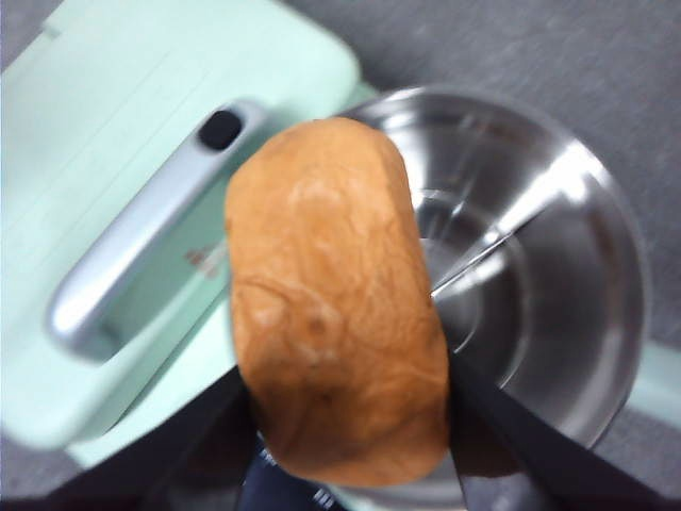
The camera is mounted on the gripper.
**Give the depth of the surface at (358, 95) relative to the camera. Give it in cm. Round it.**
The depth is 26 cm.

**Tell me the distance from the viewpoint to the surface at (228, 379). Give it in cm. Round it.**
I'd estimate 10 cm.

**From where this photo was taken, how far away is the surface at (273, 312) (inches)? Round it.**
Looks like 4 in.

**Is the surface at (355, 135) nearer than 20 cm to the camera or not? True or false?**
True.

